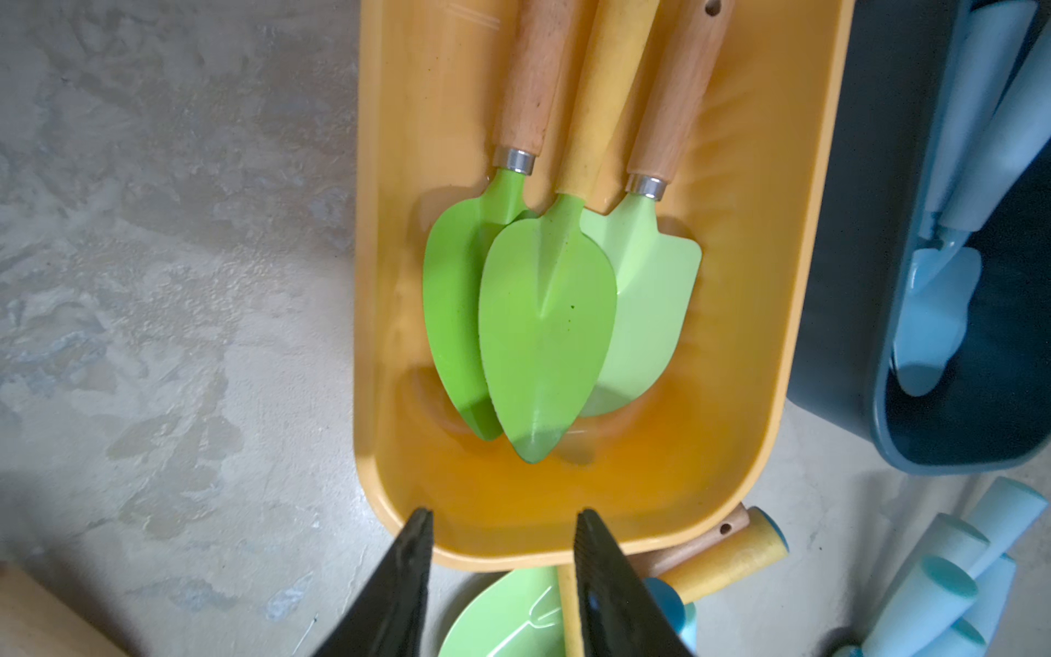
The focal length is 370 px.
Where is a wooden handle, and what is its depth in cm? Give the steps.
Position in the image: (691, 53)
Edge pixels: (656, 77), (703, 94)
Size in the image = sqrt((703 - 656)^2 + (94 - 77)^2) = 50 px
Physical size ≈ 2.1 cm
Distance from the camera = focal length * physical size / size in the image = 370 * 2.1 / 50 = 15.5 cm
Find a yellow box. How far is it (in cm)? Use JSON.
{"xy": [662, 464], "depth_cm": 17.0}
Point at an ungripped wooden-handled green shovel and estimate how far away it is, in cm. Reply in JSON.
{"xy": [549, 281], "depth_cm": 16.0}
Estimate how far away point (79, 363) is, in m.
0.144
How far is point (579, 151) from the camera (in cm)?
15.5
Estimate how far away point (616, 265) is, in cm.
17.8
